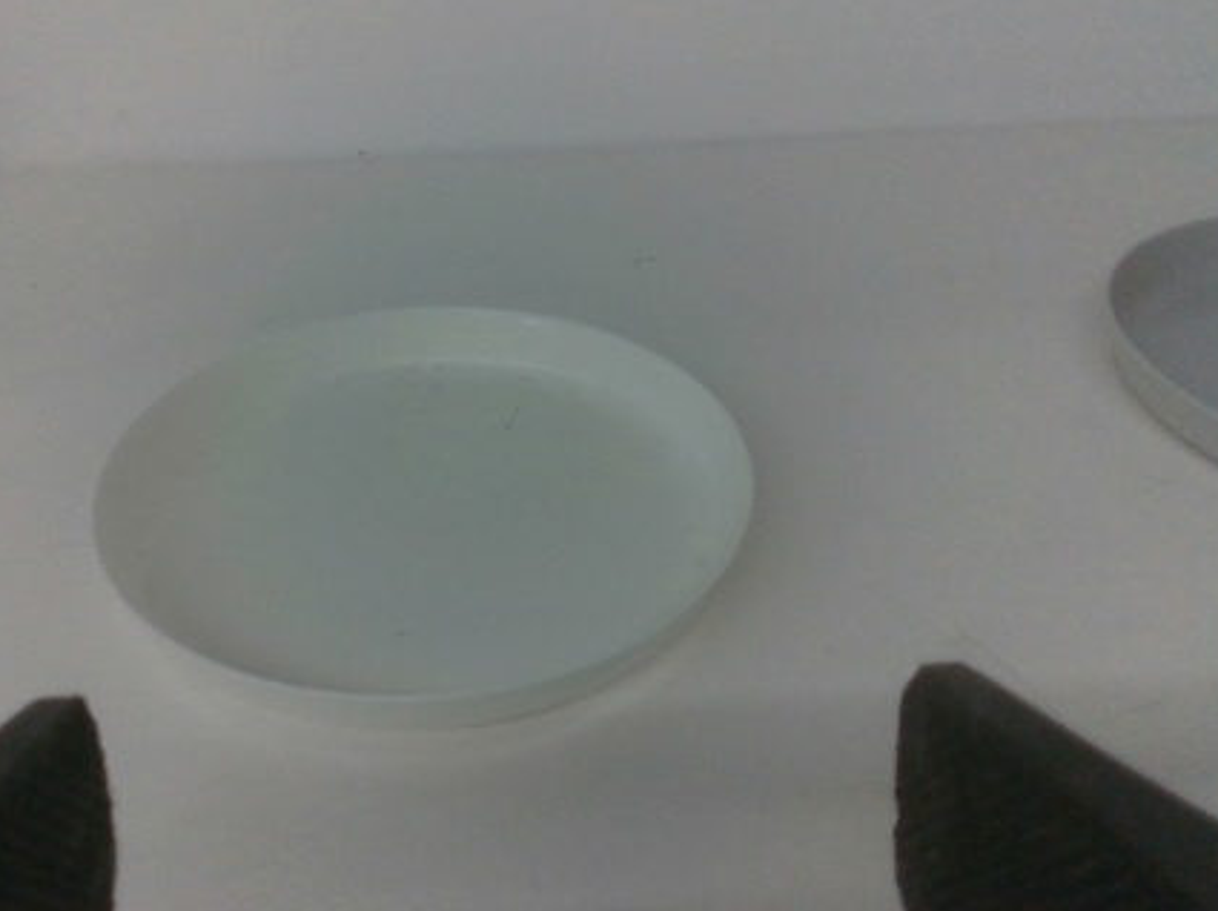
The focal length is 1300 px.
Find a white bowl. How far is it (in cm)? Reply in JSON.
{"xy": [425, 508], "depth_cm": 38.8}
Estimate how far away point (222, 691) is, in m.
0.331
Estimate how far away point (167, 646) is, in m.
0.318
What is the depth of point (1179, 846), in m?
0.083
